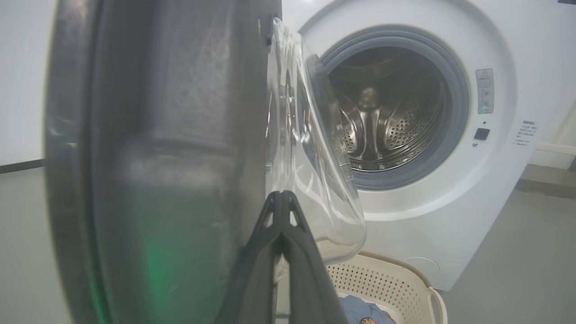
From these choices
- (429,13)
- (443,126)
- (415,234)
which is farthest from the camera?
(415,234)

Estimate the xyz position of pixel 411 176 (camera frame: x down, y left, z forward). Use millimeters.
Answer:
(40, -264, 467)

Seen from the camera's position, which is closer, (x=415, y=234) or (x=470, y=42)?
(x=470, y=42)

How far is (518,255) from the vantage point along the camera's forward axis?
0.679 metres

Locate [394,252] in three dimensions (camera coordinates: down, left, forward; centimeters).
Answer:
(23.6, -26.4, 54.3)

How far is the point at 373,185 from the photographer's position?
50.4 centimetres

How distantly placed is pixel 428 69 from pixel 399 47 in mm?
67

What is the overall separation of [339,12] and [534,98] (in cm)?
35.0

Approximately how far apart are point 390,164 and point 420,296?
29.4 centimetres

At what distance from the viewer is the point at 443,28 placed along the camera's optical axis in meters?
0.347

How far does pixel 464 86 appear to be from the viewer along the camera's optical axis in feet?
1.224

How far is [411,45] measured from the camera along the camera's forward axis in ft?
1.210

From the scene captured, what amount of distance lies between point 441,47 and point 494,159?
23.1 centimetres

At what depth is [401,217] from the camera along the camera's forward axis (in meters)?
0.498

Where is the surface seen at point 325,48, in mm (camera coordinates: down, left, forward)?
(-201, -70, 405)

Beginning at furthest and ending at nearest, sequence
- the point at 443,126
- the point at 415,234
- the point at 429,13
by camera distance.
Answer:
the point at 415,234, the point at 443,126, the point at 429,13

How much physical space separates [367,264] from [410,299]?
0.115 m

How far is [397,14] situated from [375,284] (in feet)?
1.922

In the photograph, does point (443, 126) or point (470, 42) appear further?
point (443, 126)

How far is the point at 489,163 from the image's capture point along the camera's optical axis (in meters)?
0.405

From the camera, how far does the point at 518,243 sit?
28.53 inches

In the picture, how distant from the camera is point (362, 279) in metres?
0.552

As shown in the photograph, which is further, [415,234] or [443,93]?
[415,234]
